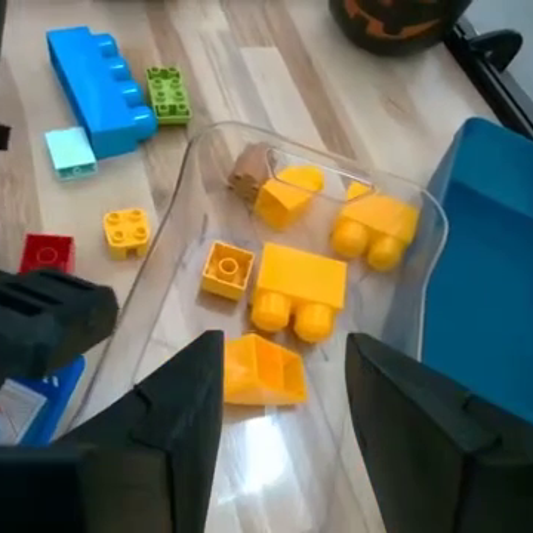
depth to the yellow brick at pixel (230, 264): 35.2cm
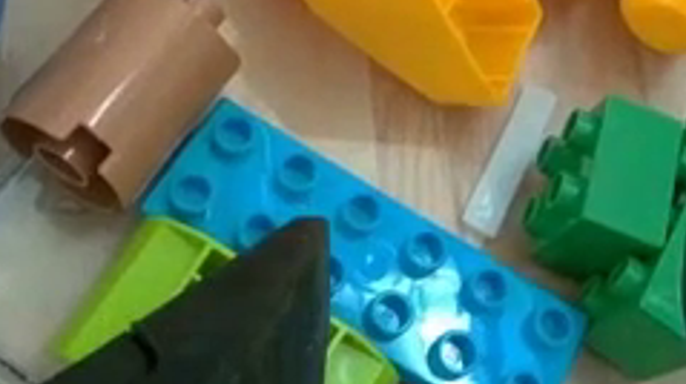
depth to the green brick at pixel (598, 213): 19.8cm
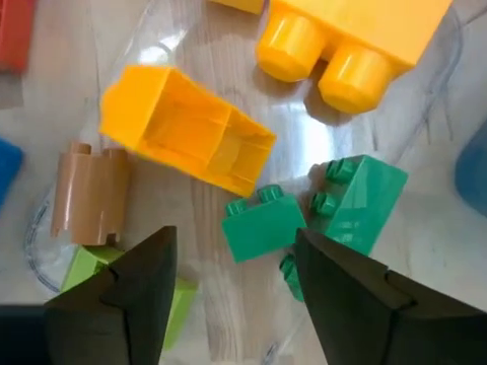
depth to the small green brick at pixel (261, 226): 13.5cm
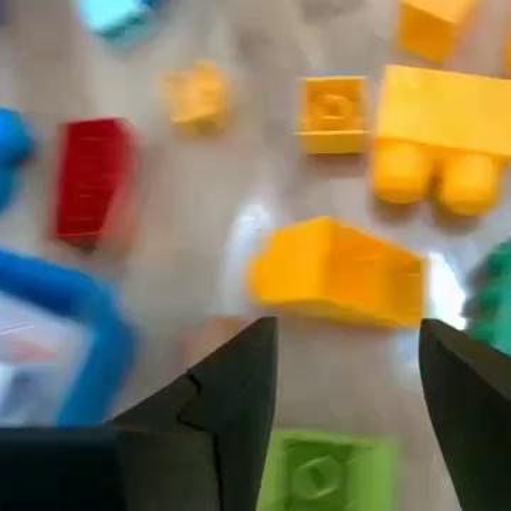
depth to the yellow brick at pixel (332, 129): 22.8cm
